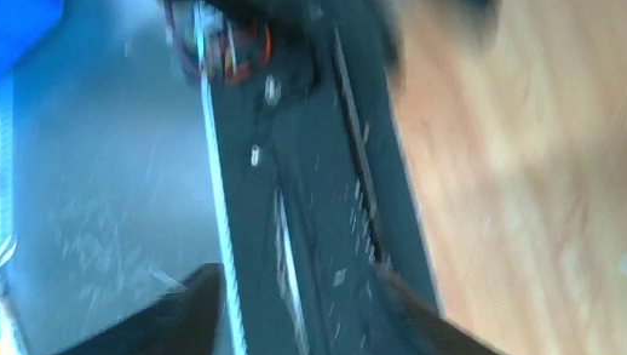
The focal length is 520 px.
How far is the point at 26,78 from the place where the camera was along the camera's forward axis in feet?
2.200

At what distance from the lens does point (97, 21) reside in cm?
59.1

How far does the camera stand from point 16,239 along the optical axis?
60.4 cm

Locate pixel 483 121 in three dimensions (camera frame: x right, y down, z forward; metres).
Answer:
(0.101, -0.032, 0.309)

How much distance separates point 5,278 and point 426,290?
51.8 centimetres

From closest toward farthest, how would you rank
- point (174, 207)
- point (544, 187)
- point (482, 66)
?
point (544, 187)
point (482, 66)
point (174, 207)

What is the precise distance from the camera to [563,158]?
278 mm

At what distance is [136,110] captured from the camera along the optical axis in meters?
0.514

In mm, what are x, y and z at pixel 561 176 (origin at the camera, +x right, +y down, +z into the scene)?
(133, 0, 277)

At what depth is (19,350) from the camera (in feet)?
1.761

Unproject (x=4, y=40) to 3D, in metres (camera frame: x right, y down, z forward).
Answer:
(-0.379, -0.167, 0.648)

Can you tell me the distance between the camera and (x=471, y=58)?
12.68 inches

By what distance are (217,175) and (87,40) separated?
28.8cm

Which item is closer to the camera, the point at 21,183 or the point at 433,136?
the point at 433,136

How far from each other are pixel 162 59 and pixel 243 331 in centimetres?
27.5

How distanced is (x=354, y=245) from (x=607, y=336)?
6.06 inches

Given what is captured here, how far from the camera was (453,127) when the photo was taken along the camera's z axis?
1.048 feet

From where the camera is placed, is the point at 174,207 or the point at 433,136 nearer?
the point at 433,136

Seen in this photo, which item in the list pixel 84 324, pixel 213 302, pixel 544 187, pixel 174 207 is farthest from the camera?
pixel 84 324

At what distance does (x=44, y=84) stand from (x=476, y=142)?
1.783 ft

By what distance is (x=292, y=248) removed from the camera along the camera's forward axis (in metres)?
0.368

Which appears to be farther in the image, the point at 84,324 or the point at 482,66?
the point at 84,324

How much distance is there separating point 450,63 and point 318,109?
0.327 ft
